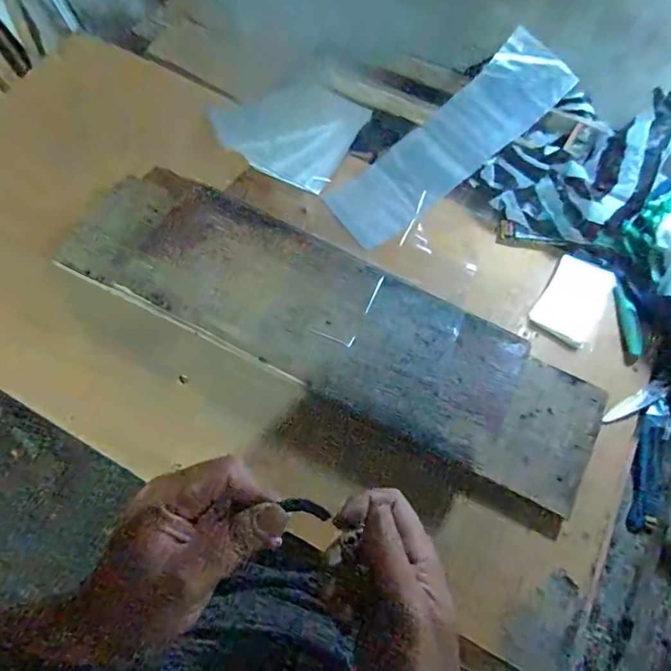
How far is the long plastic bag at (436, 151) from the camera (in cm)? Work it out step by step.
Edge pixels: (347, 232), (552, 53)
Real size ≈ 39.3 cm
Size in pixels = √((552 − 347)² + (232 − 53)²) = 272 px
Focal length ≈ 470 px
Depth = focal length × real size ÷ size in pixels = 470 × 39.3 ÷ 272 = 67.9 cm
